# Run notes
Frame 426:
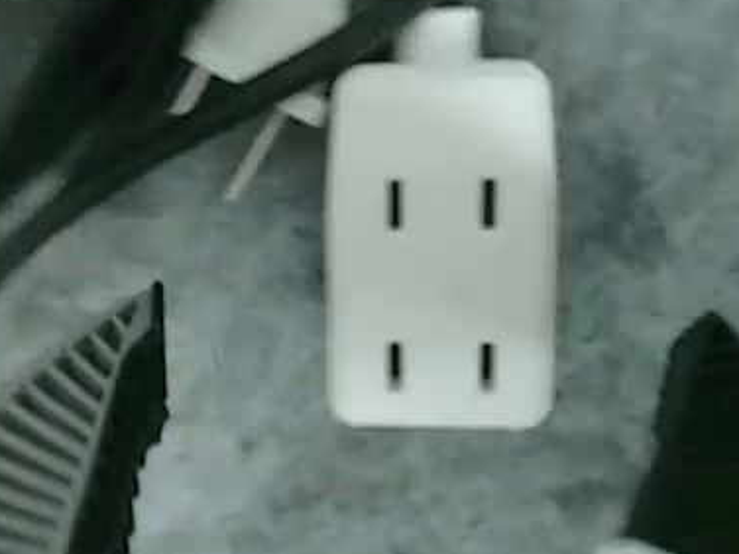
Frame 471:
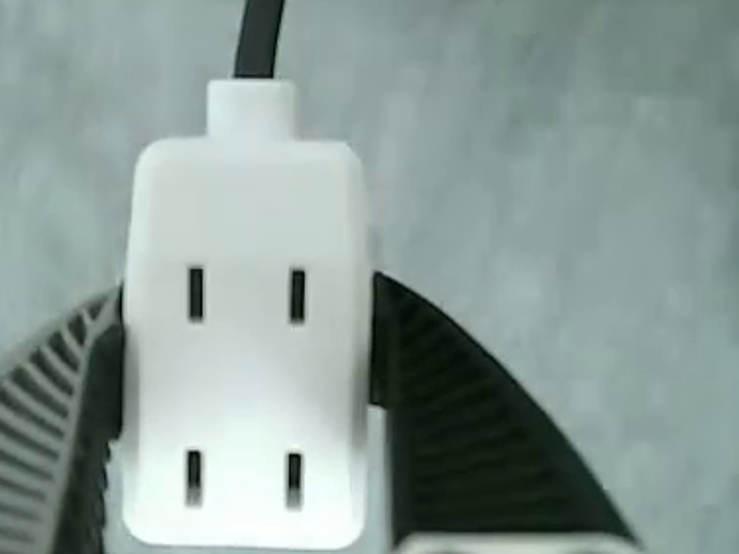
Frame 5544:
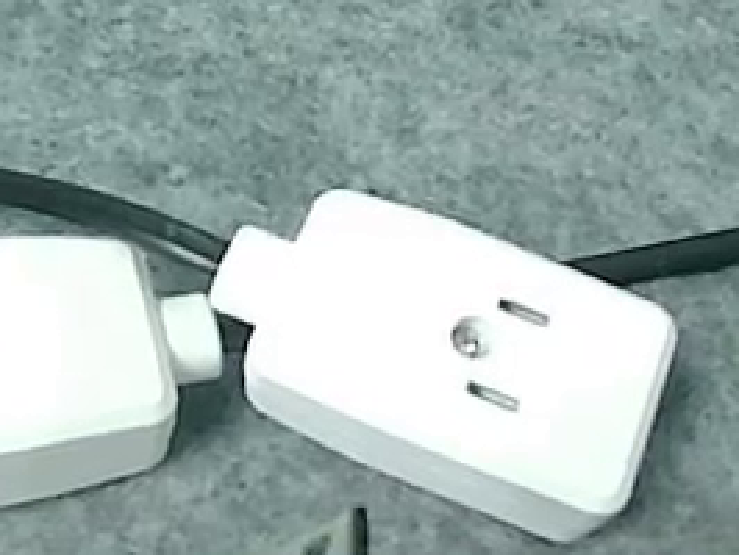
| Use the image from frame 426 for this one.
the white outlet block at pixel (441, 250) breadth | 1.2 inches. |
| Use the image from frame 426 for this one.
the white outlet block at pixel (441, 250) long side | 2.3 inches. |
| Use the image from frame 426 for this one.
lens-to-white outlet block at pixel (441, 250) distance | 4.8 inches. |
